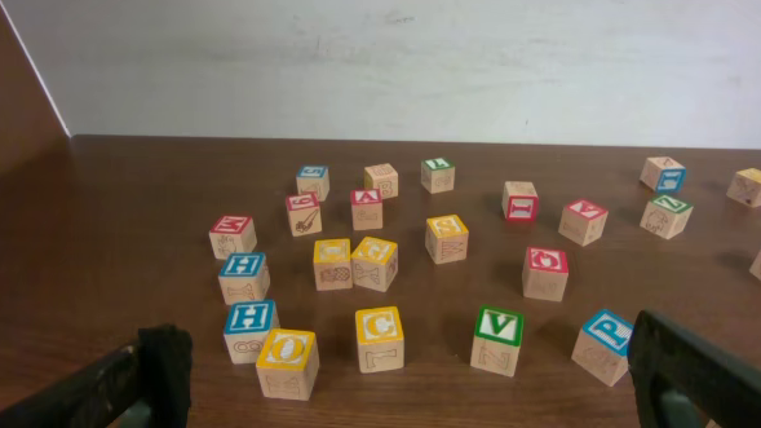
in the photo, does the wooden cube located at (x=601, y=345) have to go down or up to get to the green-faced cube located at (x=668, y=212)?
Options: down | up
up
Consider the blue-faced cube located at (x=251, y=318). Is the green-faced cube located at (x=668, y=212) to its right or its left in the image?
Options: left | right
right
Quick one: left or right to back the gripper off from the wooden cube located at (x=601, y=345)?
Options: right | left
left
